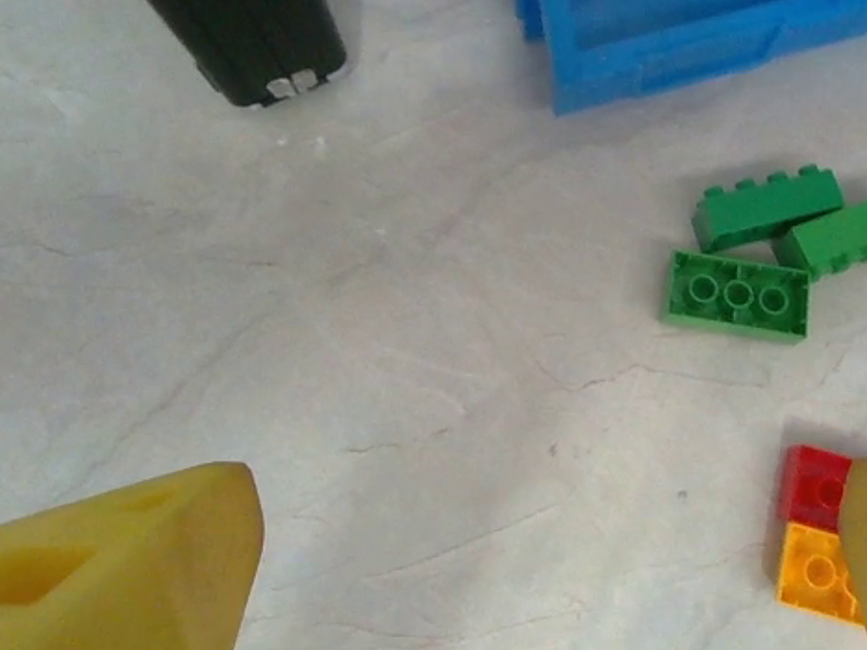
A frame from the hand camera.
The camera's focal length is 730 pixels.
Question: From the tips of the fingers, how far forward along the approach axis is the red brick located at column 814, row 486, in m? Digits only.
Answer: 0.16

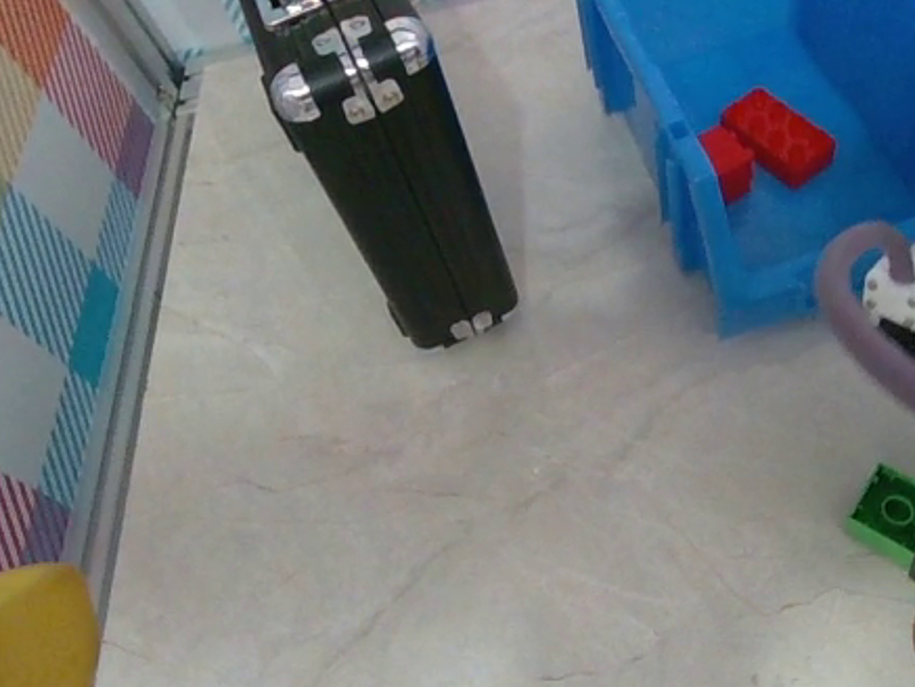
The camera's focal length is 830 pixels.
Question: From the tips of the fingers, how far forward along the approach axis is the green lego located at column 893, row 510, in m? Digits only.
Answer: 0.22

